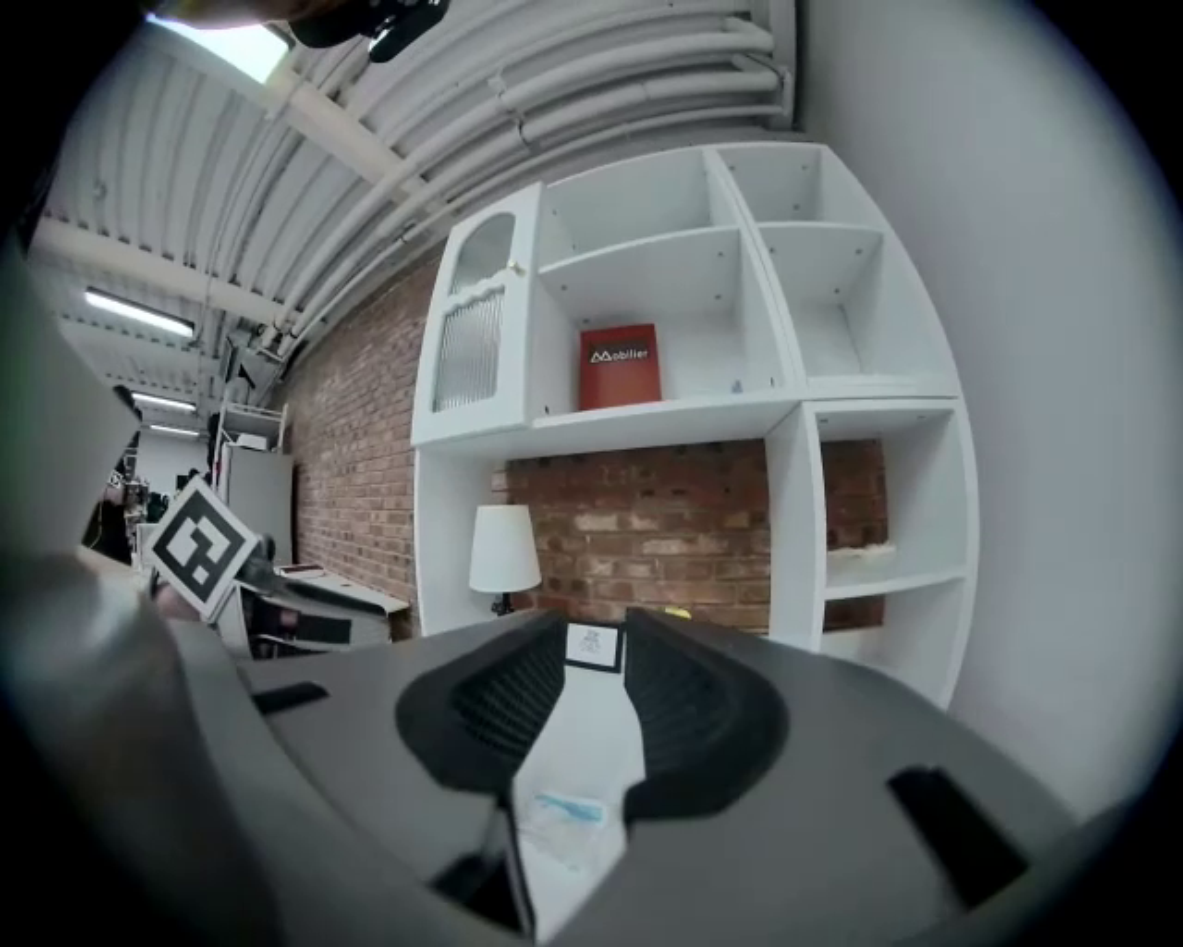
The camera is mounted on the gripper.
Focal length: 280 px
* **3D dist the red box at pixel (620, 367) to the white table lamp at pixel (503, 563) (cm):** 47.6
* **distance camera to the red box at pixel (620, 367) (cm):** 58.0
